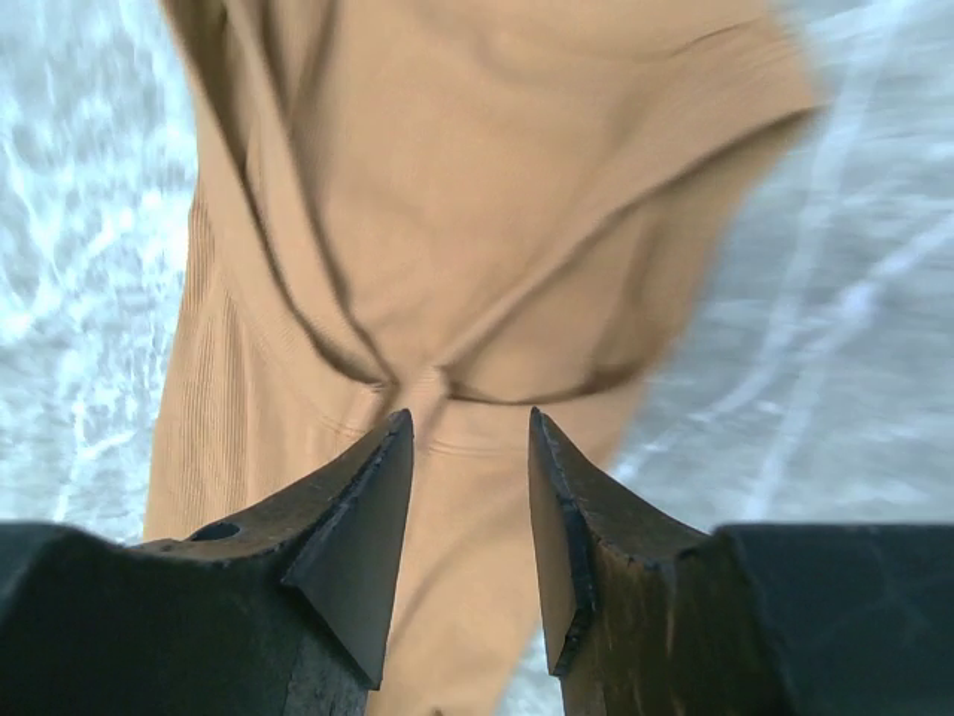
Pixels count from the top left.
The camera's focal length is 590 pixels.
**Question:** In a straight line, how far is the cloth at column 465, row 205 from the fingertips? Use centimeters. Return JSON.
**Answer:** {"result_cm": 12.3}

